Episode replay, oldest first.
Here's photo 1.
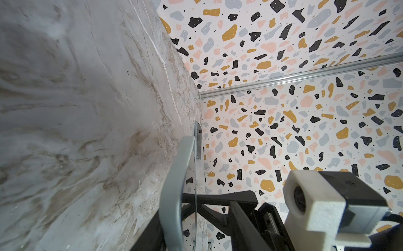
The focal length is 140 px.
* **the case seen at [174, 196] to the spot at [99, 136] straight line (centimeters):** 16
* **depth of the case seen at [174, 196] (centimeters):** 7
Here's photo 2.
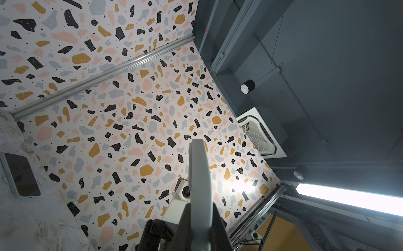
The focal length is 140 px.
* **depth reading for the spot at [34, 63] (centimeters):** 50
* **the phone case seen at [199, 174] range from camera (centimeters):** 8
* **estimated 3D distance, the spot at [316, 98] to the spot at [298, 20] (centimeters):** 112
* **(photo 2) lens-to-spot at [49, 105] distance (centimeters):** 64
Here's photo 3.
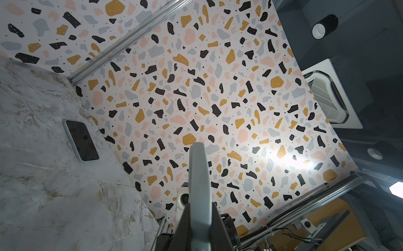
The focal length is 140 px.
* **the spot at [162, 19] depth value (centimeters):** 62
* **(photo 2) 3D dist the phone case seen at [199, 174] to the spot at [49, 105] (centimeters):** 89
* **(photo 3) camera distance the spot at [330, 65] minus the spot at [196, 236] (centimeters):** 171
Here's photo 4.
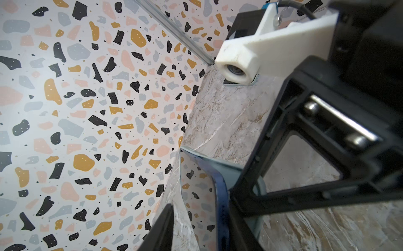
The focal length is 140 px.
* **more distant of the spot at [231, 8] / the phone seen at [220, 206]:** spot at [231, 8]
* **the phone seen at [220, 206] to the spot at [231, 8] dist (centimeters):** 62
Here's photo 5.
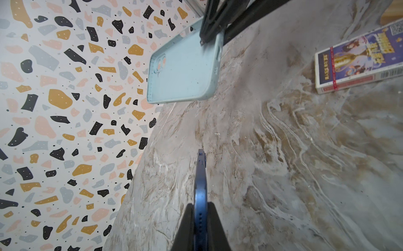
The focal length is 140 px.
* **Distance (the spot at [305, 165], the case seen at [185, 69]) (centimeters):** 20
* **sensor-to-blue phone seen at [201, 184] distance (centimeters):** 9
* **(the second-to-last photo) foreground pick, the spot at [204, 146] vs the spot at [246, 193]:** spot at [246, 193]
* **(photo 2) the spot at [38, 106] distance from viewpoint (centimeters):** 62
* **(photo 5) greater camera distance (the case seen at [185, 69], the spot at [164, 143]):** spot at [164, 143]
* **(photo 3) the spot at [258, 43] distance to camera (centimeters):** 66
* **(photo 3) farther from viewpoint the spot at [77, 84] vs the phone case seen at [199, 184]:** spot at [77, 84]
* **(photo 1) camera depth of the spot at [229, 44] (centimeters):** 53
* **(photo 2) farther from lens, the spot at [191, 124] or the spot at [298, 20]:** spot at [298, 20]
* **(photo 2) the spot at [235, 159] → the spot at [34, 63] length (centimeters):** 98
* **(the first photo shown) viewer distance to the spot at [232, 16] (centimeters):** 43
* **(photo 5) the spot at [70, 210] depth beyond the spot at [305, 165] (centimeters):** 36
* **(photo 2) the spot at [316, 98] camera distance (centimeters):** 227
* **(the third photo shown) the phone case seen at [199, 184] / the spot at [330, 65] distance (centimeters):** 250
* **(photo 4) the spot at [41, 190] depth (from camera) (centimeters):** 46
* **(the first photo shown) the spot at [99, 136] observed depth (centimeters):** 18
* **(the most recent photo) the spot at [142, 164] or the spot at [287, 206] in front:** spot at [287, 206]
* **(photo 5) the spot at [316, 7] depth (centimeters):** 26
